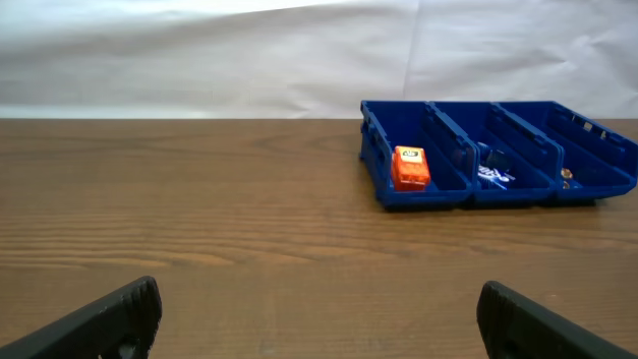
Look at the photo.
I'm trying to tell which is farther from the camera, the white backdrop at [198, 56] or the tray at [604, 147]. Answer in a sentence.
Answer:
Between the white backdrop at [198, 56] and the tray at [604, 147], the object deeper in the scene is the white backdrop.
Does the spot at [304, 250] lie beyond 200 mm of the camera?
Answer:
yep
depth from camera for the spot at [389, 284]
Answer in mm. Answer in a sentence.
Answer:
The distance between the lens and the spot at [389, 284] is 302 mm.
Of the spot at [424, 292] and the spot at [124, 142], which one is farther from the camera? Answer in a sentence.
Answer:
In terms of distance to the camera, between the spot at [124, 142] and the spot at [424, 292] the larger belongs to the spot at [124, 142].
